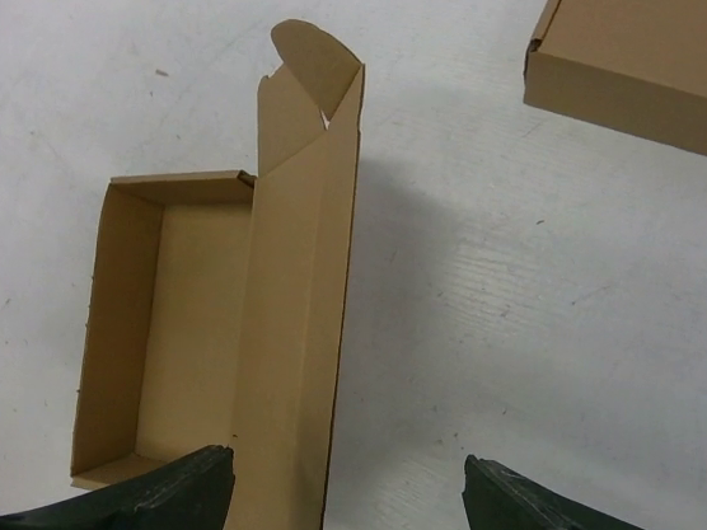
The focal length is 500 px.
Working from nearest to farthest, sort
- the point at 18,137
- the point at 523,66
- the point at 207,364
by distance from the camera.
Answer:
the point at 523,66, the point at 207,364, the point at 18,137

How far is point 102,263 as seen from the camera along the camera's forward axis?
298 millimetres

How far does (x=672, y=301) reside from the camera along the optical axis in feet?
0.830

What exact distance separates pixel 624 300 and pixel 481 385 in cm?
8.6

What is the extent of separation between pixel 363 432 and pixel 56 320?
0.238 m

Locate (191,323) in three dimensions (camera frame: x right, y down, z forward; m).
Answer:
(-0.106, 0.038, 0.325)

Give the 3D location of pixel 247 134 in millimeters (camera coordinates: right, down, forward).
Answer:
(-71, -88, 332)

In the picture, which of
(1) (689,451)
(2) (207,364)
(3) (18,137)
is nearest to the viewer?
(1) (689,451)

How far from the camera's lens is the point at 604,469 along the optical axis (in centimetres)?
25.2

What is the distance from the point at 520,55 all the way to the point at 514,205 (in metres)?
0.090

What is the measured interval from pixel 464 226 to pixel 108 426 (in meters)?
0.246

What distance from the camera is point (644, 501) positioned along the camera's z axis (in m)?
0.246

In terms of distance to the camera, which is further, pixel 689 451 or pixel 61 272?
pixel 61 272

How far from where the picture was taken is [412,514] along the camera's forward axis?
0.275m

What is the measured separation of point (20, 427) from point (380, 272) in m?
0.285

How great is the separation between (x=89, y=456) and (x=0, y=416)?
0.126 meters

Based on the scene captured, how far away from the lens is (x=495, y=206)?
0.927 feet

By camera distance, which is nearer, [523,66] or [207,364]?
[523,66]

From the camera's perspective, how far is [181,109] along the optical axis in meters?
0.350

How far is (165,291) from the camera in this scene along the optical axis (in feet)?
1.093

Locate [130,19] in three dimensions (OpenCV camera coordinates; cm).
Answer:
(-17.1, -18.8, 37.3)

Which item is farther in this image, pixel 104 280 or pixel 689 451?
pixel 104 280

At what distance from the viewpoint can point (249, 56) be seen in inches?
13.37
